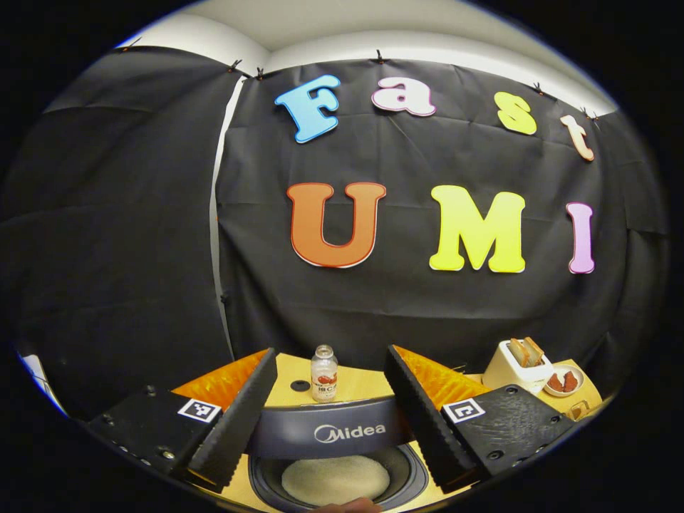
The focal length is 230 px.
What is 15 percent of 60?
It's 9
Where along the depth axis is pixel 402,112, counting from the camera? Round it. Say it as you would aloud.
sixty centimetres
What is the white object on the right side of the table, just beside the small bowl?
A toaster with bread in it
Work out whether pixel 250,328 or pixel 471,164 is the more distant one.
pixel 250,328
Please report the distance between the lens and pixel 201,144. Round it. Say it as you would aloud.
sixty centimetres
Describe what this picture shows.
A gripper with two black and orange jaws is held over a table with a Midea appliance, a small jar and a toaster, in front of a black curtain with colourful letters on it.
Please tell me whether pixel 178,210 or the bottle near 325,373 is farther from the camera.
pixel 178,210
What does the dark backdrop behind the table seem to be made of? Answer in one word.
Fabric
